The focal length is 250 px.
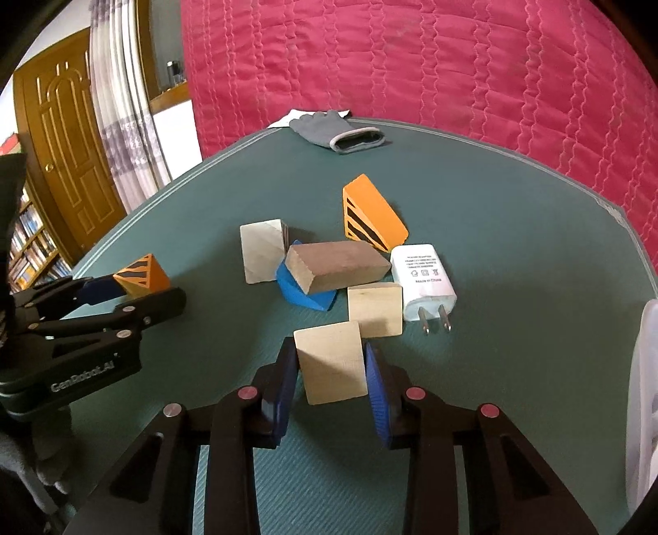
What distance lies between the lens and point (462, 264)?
16.7 centimetres

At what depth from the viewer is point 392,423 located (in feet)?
0.22

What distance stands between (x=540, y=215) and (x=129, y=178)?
2304mm

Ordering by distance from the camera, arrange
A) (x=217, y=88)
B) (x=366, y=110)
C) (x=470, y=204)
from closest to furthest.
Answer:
(x=470, y=204) → (x=366, y=110) → (x=217, y=88)

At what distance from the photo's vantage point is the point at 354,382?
113 mm

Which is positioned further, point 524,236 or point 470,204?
point 470,204

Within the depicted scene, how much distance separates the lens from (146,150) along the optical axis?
51.25 inches

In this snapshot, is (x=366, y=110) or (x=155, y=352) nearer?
(x=155, y=352)

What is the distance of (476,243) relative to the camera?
0.591ft

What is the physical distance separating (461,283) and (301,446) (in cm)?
13.8

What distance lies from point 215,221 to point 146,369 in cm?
15.2

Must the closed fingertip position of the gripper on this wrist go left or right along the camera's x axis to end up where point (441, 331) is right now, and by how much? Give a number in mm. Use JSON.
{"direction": "right", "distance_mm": 63}

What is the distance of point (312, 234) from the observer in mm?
199

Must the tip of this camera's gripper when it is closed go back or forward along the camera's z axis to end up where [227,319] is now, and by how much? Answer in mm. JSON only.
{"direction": "forward", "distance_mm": 22}

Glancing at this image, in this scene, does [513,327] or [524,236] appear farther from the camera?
[524,236]

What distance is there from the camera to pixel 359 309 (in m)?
0.14

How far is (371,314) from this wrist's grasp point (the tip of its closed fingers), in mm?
28

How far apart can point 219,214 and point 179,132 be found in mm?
1529

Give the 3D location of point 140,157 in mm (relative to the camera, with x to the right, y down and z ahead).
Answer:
(-1380, -886, 1304)

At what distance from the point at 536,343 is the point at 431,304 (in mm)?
82

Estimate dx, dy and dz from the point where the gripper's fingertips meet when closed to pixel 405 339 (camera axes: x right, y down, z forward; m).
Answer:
(0.041, -0.003, 0.005)

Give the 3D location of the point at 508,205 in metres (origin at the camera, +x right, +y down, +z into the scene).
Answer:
(0.192, -0.079, 0.215)

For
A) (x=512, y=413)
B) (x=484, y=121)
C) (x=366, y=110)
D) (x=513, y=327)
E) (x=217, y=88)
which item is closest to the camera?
(x=512, y=413)

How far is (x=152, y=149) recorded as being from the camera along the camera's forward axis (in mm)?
1327

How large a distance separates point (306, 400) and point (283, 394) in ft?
0.14

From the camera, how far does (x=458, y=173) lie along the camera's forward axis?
0.26 m

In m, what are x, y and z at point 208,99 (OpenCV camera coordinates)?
(-0.370, -0.549, 0.569)
